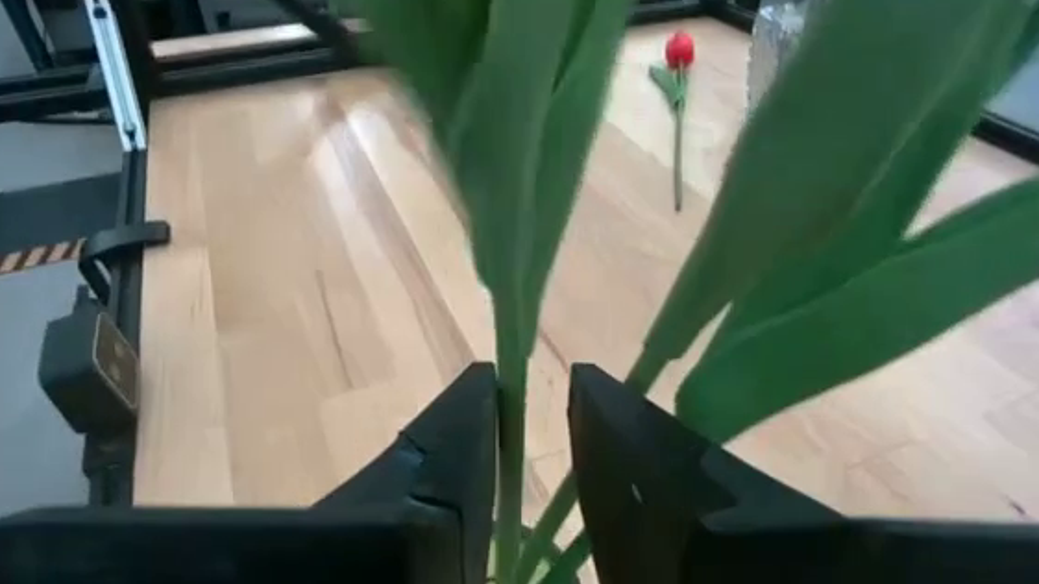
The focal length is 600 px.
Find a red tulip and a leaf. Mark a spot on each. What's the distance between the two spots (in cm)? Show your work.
Red tulip: at (681, 45), depth ≈ 67.4 cm
Leaf: at (967, 276), depth ≈ 8.2 cm
Difference across the image ≈ 31.2 cm
Depth difference = 67.4 - 8.2 = 59.2 cm
Distance = √(difference across the image² + depth difference²) = √(31.2² + 59.2²) = 66.9 cm
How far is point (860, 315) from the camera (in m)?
0.09
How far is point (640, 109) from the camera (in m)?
0.60
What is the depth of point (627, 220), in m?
0.46
